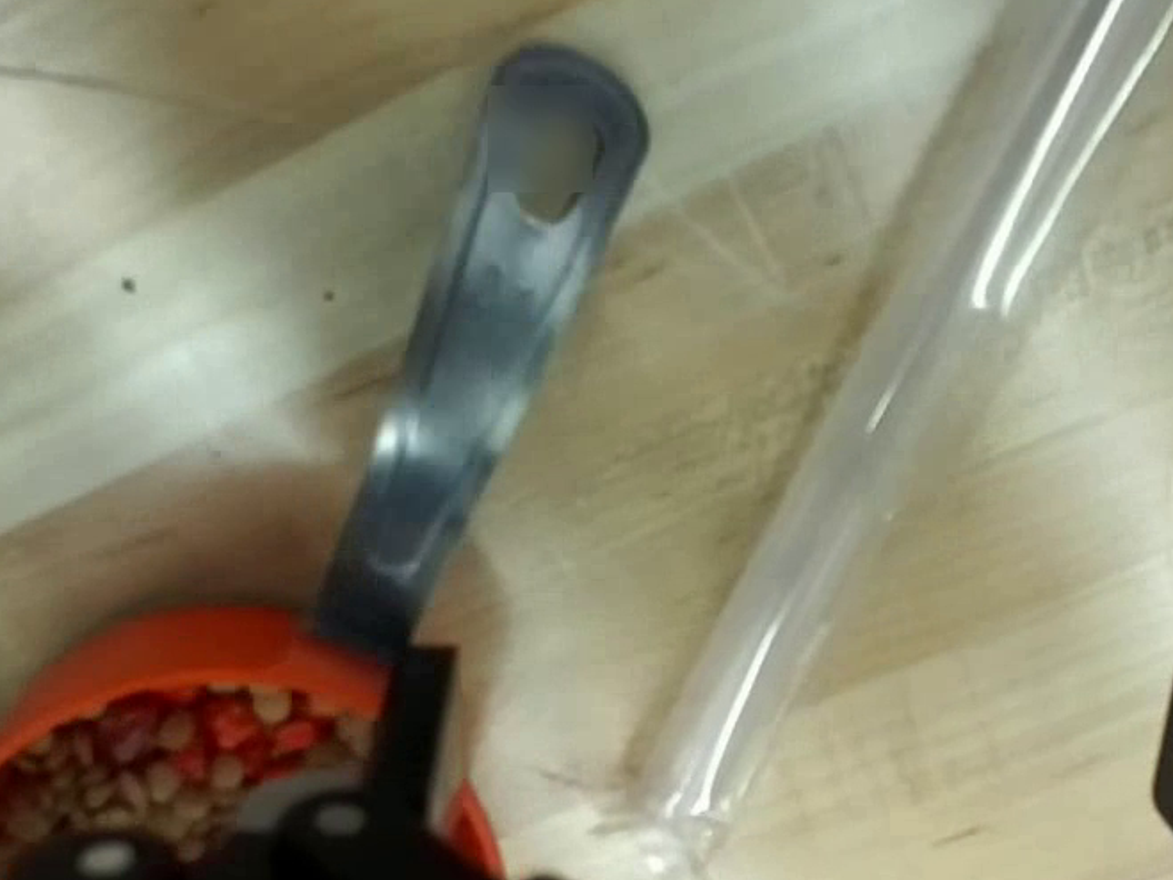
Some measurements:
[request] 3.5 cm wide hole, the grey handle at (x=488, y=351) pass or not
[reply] yep
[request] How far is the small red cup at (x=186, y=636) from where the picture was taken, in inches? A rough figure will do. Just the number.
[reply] 7
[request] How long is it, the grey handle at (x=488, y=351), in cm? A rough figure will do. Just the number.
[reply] 8
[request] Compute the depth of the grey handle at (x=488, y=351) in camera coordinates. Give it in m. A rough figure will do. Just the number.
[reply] 0.17
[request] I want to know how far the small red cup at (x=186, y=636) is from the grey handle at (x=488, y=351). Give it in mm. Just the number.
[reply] 57
